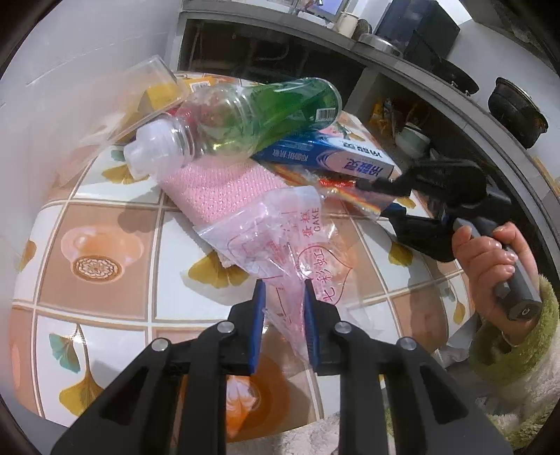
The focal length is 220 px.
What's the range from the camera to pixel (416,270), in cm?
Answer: 22.1 cm.
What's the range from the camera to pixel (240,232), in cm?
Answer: 13.2 cm.
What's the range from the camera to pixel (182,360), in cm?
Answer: 6.2 cm.
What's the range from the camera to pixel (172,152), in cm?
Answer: 11.4 cm.
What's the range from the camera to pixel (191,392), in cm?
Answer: 4.6 cm.
